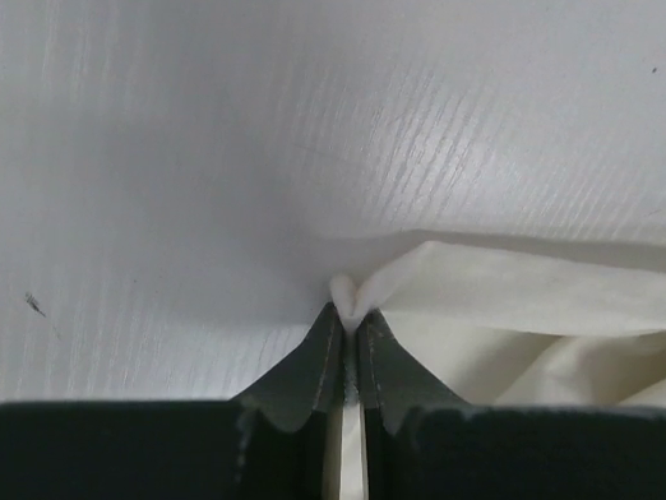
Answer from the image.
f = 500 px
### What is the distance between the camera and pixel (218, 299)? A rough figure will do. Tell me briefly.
The camera is 140 mm from pixel (218, 299).

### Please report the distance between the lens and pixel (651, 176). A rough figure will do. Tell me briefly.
Roughly 138 mm from the viewpoint.

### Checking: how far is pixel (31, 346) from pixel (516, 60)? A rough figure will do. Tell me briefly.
~149 mm

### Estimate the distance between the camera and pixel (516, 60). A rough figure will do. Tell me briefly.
122 mm.

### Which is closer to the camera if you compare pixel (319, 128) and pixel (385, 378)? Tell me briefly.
It looks like pixel (385, 378) is nearer.

